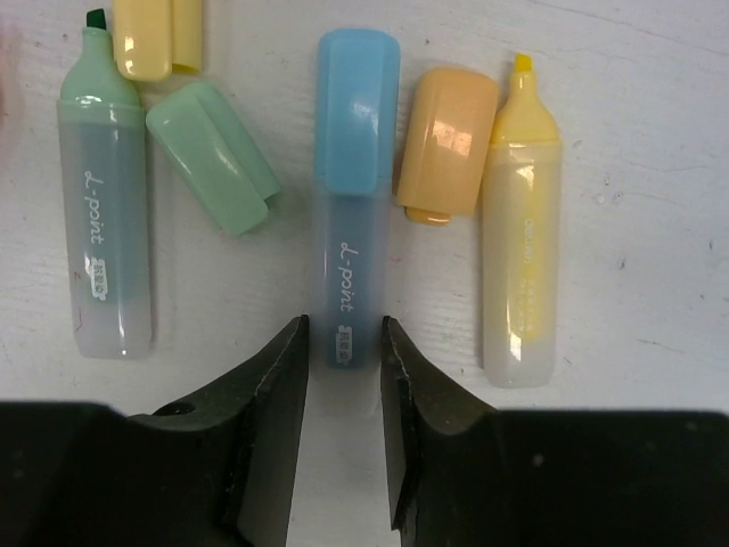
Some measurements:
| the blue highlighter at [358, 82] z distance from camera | 0.119 metres |
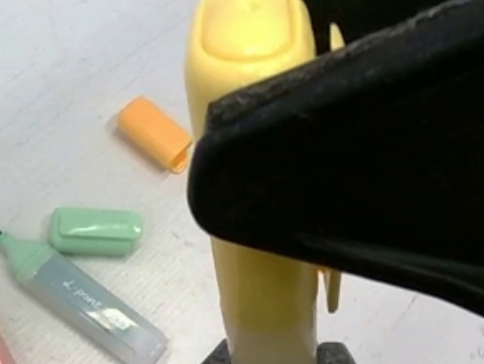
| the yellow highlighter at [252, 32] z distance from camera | 0.072 metres |
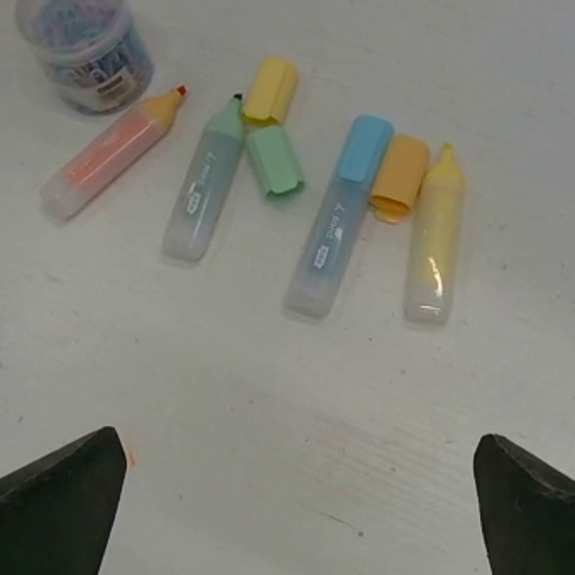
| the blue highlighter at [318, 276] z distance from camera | 0.344 metres |
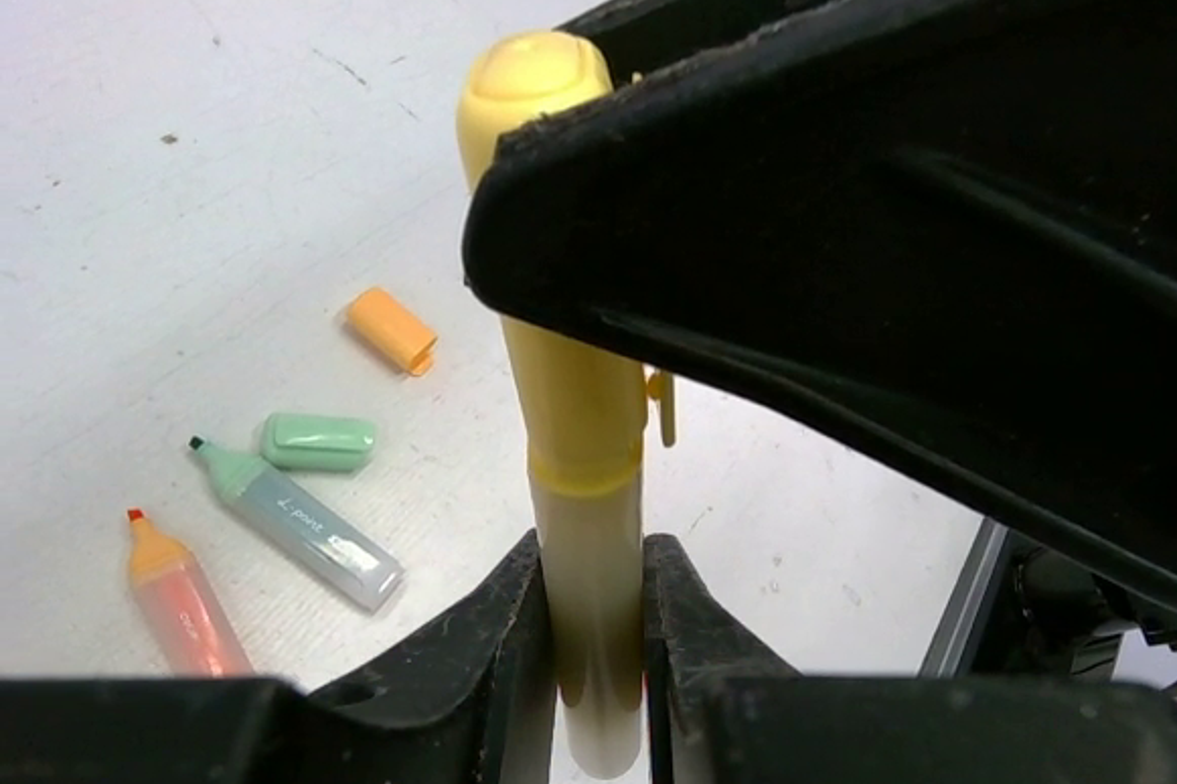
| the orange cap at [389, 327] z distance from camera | 0.378 metres |
